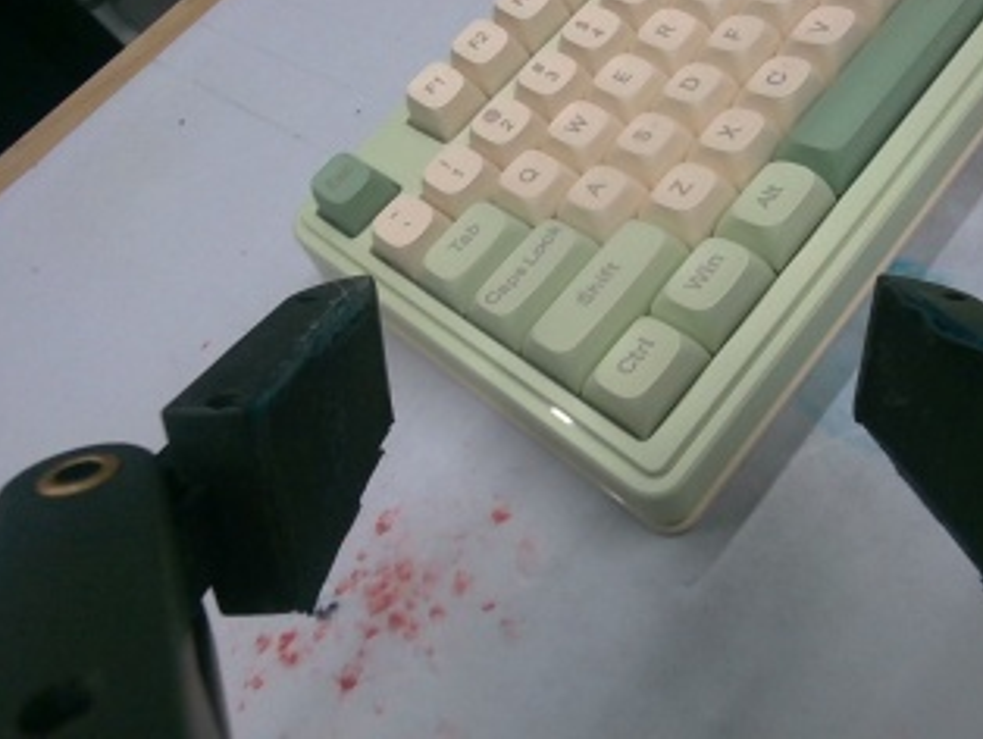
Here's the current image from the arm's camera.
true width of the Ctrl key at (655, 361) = 1.7 cm.
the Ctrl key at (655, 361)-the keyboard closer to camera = The Ctrl key.
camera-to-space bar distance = 15.1 cm.
